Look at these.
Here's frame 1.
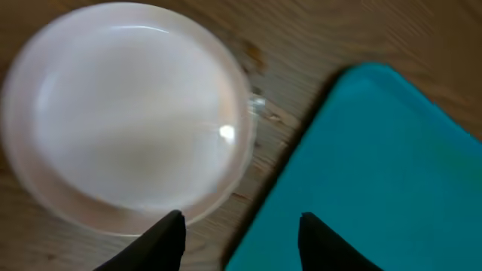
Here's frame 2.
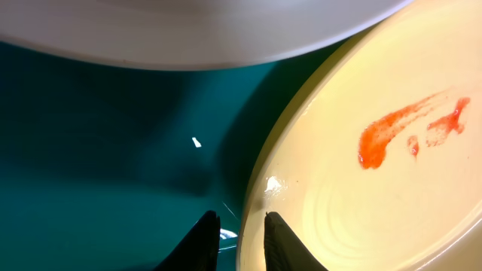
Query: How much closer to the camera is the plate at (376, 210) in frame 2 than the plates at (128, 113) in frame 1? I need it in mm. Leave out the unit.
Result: 79
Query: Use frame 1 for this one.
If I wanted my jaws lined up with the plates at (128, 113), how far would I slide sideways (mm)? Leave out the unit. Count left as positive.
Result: 102
